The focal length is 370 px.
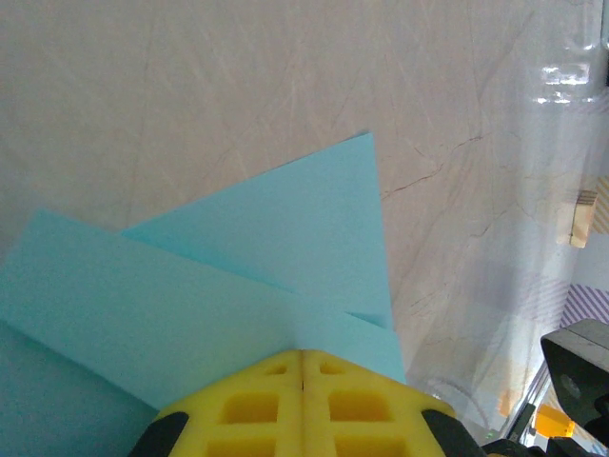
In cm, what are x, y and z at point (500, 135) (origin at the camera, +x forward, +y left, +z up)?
(17.4, -9.5, 4.4)

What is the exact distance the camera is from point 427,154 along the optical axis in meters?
0.12

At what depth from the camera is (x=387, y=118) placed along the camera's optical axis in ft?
0.33

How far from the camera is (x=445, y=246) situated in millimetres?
153

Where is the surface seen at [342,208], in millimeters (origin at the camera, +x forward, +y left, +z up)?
(96, -11, 5)

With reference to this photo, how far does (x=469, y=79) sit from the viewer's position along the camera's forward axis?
13.5cm

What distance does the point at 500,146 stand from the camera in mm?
176

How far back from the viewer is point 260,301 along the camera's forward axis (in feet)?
0.26

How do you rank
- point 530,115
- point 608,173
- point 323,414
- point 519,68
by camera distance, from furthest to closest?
point 608,173, point 530,115, point 519,68, point 323,414

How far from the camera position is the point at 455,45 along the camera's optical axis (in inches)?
4.78

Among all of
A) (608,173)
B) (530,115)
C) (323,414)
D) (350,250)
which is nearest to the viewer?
(323,414)

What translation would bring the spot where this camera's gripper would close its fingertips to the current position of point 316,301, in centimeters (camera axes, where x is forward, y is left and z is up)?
(0.2, -0.4, 1.7)

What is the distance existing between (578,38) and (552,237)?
6.73 inches

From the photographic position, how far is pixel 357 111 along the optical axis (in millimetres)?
92

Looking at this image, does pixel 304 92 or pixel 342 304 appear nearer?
pixel 304 92

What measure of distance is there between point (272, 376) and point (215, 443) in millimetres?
20

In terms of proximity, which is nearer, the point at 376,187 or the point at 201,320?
the point at 201,320

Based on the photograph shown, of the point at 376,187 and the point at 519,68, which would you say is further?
the point at 519,68

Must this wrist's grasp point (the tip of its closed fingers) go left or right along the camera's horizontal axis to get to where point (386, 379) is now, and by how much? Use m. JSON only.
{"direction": "right", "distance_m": 0.017}

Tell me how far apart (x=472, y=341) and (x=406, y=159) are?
0.15 metres

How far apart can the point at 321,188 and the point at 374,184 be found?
2.3 cm

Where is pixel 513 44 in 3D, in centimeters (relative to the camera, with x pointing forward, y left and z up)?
(16.0, -9.3, 8.0)

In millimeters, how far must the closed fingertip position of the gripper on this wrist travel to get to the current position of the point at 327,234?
35

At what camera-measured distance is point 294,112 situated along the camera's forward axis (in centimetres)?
7.7

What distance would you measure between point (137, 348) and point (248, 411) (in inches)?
1.02

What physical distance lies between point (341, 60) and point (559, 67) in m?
0.22

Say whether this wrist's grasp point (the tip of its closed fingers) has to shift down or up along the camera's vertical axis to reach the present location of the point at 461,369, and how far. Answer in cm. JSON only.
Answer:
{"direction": "down", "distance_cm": 4.5}
